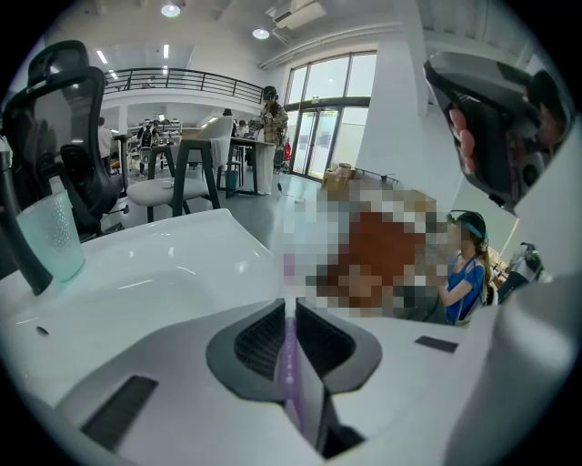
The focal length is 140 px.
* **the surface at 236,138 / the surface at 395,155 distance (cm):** 314
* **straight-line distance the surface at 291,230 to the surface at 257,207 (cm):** 61
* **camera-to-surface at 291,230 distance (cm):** 125
